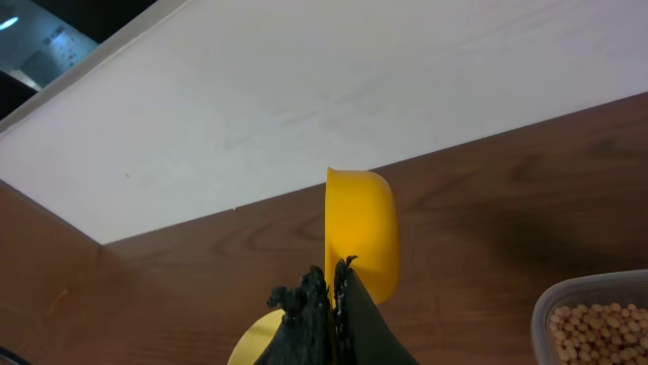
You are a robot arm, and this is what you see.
Work out whether the point at [104, 55] or the beans seen at [599, 324] is the more distant one. point at [104, 55]
Estimate the camera's range to the white wall seen at [305, 92]. In cm, please. Number only. 49.2
How far does the beans seen at [599, 324] sit from the white wall seen at [305, 92]? In cm, please. Number only. 41.5
